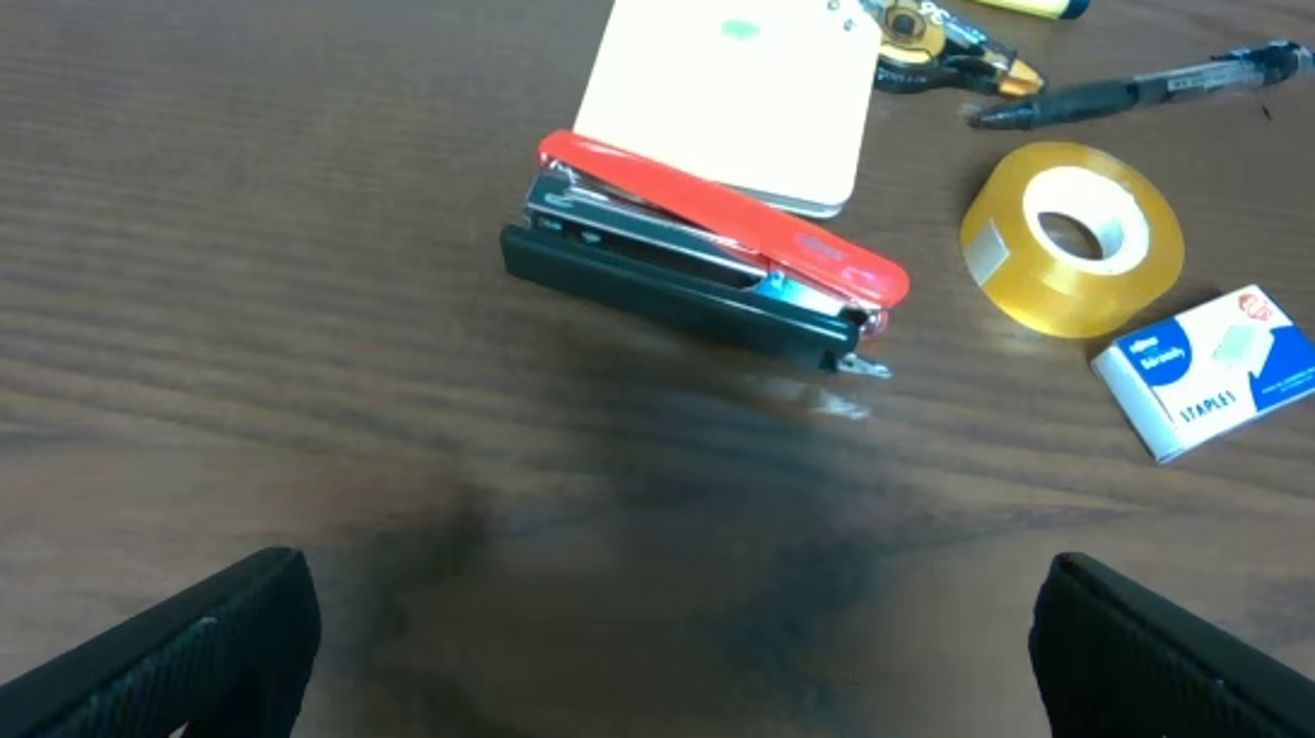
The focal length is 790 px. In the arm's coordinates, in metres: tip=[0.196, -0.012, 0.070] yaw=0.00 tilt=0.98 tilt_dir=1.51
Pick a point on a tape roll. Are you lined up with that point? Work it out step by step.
Tape roll: at (1074, 295)
Spot straight below the gripper: (629, 668)
Gap right in the image ≈ 0.113 m
Gap up in the image ≈ 0.090 m
Image right, in the arm's axes = (cos(yaw), sin(yaw)) = (cos(0.00), sin(0.00)) = (1.000, 0.000)
Image up, in the arm's axes = (-sin(yaw), cos(yaw)) = (0.000, 1.000)
Move = gap right × image right + gap up × image up = 0.113 × (1.000, 0.000) + 0.090 × (0.000, 1.000) = (0.113, 0.090) m
Target = tip + move = (0.196, -0.012) + (0.113, 0.090) = (0.309, 0.078) m
Distance to move = √(0.113² + 0.090²) = 0.144 m
Lined up (within 0.02 m)? 0.144 ≥ 0.02, so no
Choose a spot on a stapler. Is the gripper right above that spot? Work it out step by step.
Stapler: at (640, 235)
Spot straight below the gripper: (629, 668)
Gap right in the image ≈ -0.001 m
Gap up in the image ≈ 0.099 m
Image right, in the arm's axes = (cos(yaw), sin(yaw)) = (cos(0.00), sin(0.00)) = (1.000, 0.000)
Image up, in the arm's axes = (-sin(yaw), cos(yaw)) = (0.000, 1.000)
Move = gap right × image right + gap up × image up = -0.001 × (1.000, 0.000) + 0.099 × (0.000, 1.000) = (-0.001, 0.099) m
Target = tip + move = (0.196, -0.012) + (-0.001, 0.099) = (0.195, 0.087) m
Distance to move = √((-0.001)² + 0.099²) = 0.099 m
Lined up (within 0.02 m)? 0.099 ≥ 0.02, so no
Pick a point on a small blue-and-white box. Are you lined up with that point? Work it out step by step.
Small blue-and-white box: at (1202, 372)
Spot straight below the gripper: (629, 668)
Gap right in the image ≈ 0.143 m
Gap up in the image ≈ 0.070 m
Image right, in the arm's axes = (cos(yaw), sin(yaw)) = (cos(0.00), sin(0.00)) = (1.000, 0.000)
Image up, in the arm's axes = (-sin(yaw), cos(yaw)) = (0.000, 1.000)
Move = gap right × image right + gap up × image up = 0.143 × (1.000, 0.000) + 0.070 × (0.000, 1.000) = (0.143, 0.070) m
Target = tip + move = (0.196, -0.012) + (0.143, 0.070) = (0.339, 0.058) m
Distance to move = √(0.143² + 0.070²) = 0.159 m
Lined up (within 0.02 m)? 0.159 ≥ 0.02, so no
